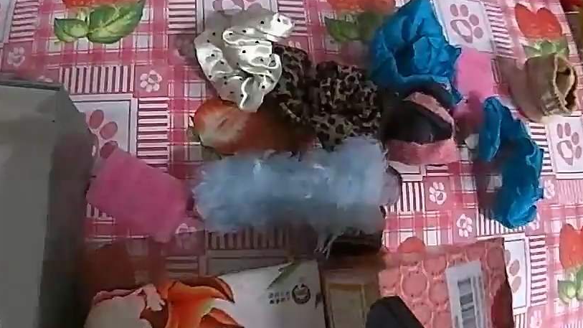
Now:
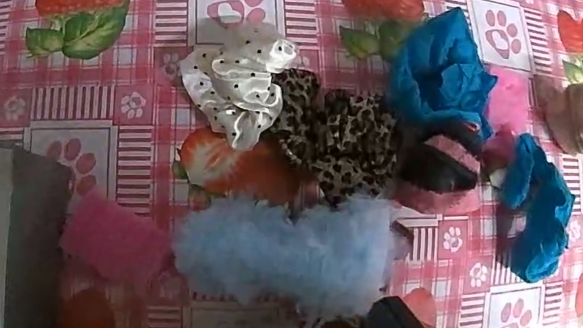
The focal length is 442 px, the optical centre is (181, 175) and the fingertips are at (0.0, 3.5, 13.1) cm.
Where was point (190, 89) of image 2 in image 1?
[202, 62]
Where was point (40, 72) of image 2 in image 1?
[66, 55]
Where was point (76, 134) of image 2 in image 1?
[99, 106]
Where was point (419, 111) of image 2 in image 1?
[396, 76]
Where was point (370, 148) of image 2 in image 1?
[357, 106]
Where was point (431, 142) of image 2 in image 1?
[409, 98]
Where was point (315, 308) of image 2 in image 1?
[325, 227]
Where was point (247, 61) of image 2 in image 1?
[252, 30]
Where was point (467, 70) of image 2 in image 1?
[435, 43]
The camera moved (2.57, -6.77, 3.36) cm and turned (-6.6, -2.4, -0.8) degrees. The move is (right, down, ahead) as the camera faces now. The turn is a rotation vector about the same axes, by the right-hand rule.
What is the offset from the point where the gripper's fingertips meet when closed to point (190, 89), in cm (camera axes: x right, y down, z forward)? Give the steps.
Same point in image 1: (202, 62)
Lens distortion: small
Corrected for the turn = (202, 62) rotated by (6.6, 2.4, 0.8) degrees = (224, 6)
Disparity in y = 6 − 89 = -83 px
Pixels from centre = 6 − 175 = -169 px
Depth = (focal length × move down − pixels from centre × move ahead) / disparity = (442 × (-6.77) − (-169) × 3.36) / (-83) = (-2992.34 − (-567.84)) / (-83) = -2424.5 / (-83) = 29.2 cm
Right of the camera = (x − centre x) × depth / focal length = (190 − 181) × 29.2 / 442 = 0.6 cm
Down from the camera = (y − centre y) × depth / focal length = (89 − 175) × 29.2 / 442 = -5.7 cm
From the fingertips = (right, down, depth) − fingertips = (0.6, -5.7, 29.2) − (0.0, 3.5, 13.1) = (0.6, -9.2, 16.1) cm
Is that point where the fingertips would close? no
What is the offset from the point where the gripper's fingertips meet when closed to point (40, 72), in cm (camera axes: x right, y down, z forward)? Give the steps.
Same point in image 1: (66, 55)
Lens distortion: small
Corrected for the turn = (66, 55) rotated by (6.6, 2.4, 0.8) degrees = (84, -2)
Disparity in y = -2 − 72 = -74 px
Pixels from centre = -2 − 175 = -177 px
Depth = (focal length × move down − pixels from centre × move ahead) / disparity = (442 × (-6.77) − (-177) × 3.36) / (-74) = (-2992.34 − (-594.72)) / (-74) = -2397.62 / (-74) = 32.4 cm
Right of the camera ≈ -11.0 cm
Down from the camera ≈ -7.9 cm
From the fingertips = (right, down, depth) − fingertips = (-11.0, -7.9, 32.4) − (0.0, 3.5, 13.1) = (-11.0, -11.4, 19.3) cm
Is that point where the fingertips would close? no
